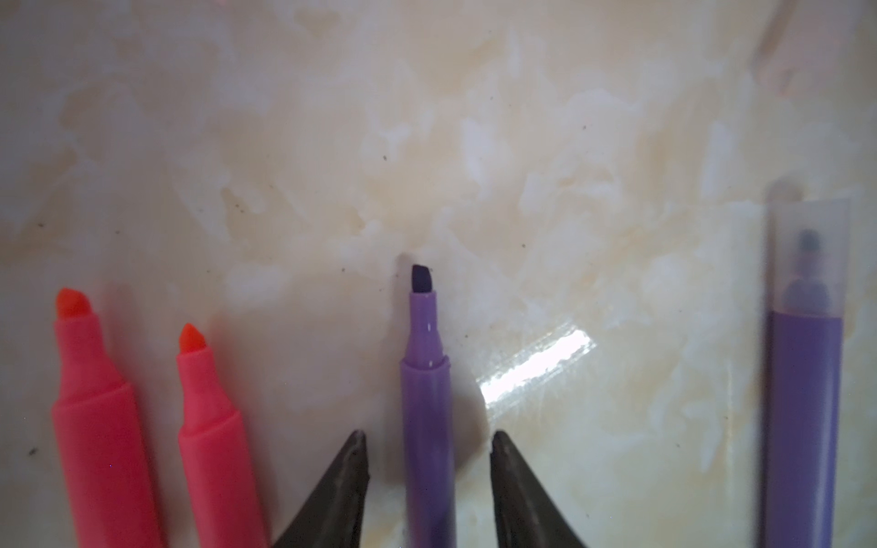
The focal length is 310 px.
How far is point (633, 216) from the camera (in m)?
0.10
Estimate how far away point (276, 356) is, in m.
0.09
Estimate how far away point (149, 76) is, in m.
0.08
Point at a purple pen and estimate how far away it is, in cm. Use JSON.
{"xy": [427, 434], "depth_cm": 9.0}
